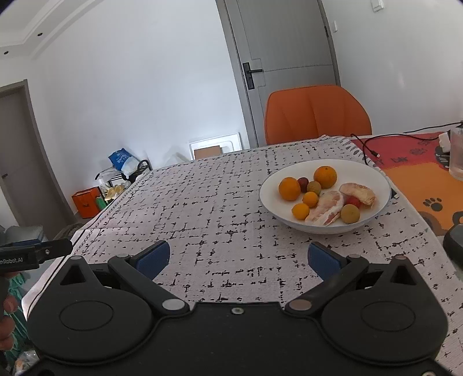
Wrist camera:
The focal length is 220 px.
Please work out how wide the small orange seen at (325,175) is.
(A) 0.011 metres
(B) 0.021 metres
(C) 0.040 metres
(C) 0.040 metres
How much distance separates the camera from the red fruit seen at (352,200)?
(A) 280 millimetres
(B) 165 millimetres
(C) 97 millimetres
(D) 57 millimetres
(A) 280 millimetres
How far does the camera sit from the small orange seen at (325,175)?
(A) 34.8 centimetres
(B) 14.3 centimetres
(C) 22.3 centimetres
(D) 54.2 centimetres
(A) 34.8 centimetres
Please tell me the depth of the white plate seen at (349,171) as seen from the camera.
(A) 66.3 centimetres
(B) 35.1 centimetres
(B) 35.1 centimetres
